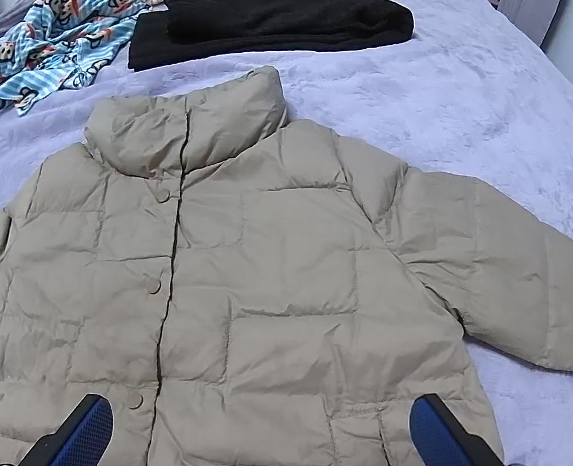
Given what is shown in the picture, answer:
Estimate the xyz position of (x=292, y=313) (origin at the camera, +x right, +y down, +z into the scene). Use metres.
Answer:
(0.005, 0.062, 0.269)

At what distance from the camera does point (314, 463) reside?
0.712 ft

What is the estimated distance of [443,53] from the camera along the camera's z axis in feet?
1.69

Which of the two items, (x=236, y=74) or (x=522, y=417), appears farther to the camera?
(x=236, y=74)

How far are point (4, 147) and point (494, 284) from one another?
70.0 cm

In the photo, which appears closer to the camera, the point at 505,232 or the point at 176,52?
the point at 505,232

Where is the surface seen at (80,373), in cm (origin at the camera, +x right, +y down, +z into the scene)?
(-18.4, 12.0, 26.0)

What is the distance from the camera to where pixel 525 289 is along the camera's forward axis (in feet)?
0.91

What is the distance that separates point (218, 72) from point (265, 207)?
28.2 centimetres

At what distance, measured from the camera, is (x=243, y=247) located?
30.6cm

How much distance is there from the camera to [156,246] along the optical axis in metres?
0.31

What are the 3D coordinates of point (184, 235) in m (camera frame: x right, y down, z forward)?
(-0.093, 0.001, 0.318)

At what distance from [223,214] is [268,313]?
0.11 metres

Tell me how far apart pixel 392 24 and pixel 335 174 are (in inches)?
14.56

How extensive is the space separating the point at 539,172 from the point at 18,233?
0.65 metres

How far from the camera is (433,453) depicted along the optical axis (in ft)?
0.28

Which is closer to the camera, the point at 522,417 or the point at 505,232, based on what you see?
the point at 522,417

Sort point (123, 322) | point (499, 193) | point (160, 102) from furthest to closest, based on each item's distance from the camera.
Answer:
point (160, 102) → point (499, 193) → point (123, 322)

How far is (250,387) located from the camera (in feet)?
0.82

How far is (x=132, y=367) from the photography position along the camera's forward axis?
0.860ft

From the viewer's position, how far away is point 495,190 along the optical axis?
1.101 feet

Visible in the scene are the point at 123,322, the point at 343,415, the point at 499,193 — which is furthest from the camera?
the point at 499,193

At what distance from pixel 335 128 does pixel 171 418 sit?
354 mm
